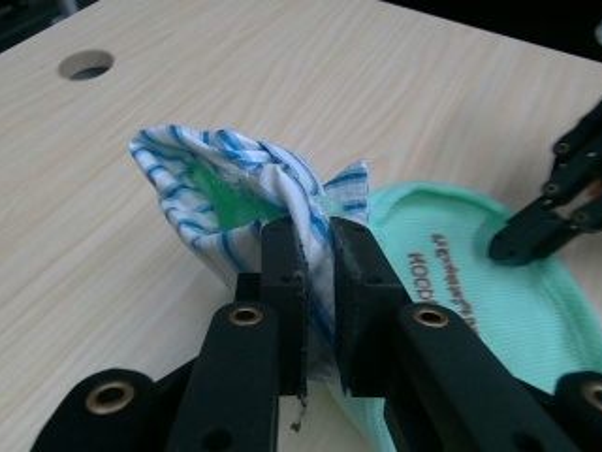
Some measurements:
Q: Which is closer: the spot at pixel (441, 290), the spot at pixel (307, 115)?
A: The spot at pixel (441, 290)
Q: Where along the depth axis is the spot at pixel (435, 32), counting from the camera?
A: About 402 mm
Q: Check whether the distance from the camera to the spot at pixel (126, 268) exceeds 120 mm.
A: Yes
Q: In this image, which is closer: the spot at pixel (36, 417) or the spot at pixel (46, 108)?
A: The spot at pixel (36, 417)
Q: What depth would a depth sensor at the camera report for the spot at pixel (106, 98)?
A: About 328 mm
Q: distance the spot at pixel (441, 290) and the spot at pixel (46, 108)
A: About 326 mm
